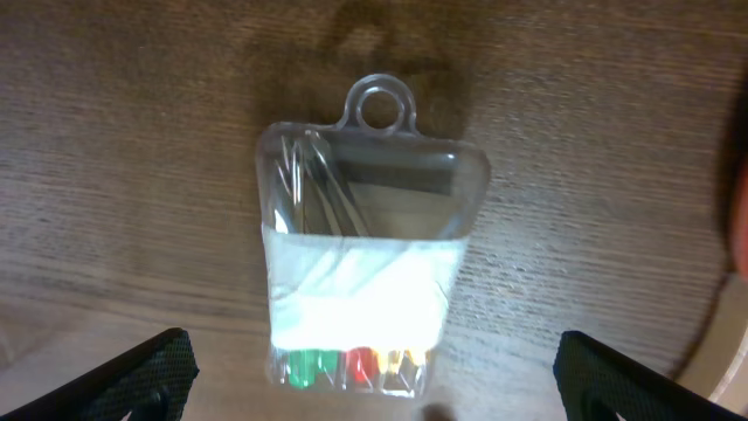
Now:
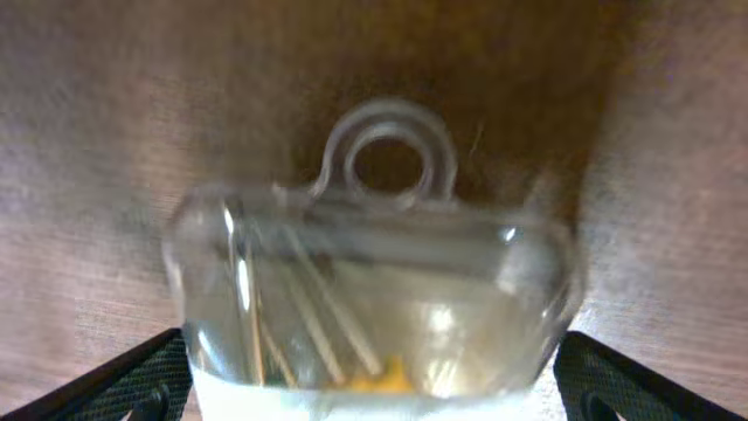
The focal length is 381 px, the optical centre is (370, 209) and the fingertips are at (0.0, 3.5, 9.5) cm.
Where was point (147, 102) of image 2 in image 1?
[230, 81]
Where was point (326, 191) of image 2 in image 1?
[345, 126]
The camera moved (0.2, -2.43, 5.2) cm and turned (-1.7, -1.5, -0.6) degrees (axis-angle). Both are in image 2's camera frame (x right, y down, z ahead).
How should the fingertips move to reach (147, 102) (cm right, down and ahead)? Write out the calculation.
Match in image 1: (230, 81)
Lens distortion: small
Corrected for the turn = (230, 81) rotated by (1.7, 1.5, 0.6) degrees = (241, 68)
Disparity in x = 241 - 147 = 94 px
Pixels from centre = 241 - 370 = -129 px
Depth = (focal length × move right - pixels from centre × move ahead) / disparity = (381 × 0.2 - (-129) × 5.2) / 94 = (76.2 - (-670.8)) / 94 = 747 / 94 = 7.9 cm
Right of the camera = (x - centre x) × depth / focal length = (147 - 370) × 7.9 / 381 = -4.6 cm
Down from the camera = (y - centre y) × depth / focal length = (102 - 209) × 7.9 / 381 = -2.2 cm
From the fingertips = (right, down, depth) - fingertips = (-4.6, -2.2, 7.9) - (0.0, 3.5, 9.5) = (-4.6, -5.7, -1.6) cm
Would closing now pinch that exact spot? no
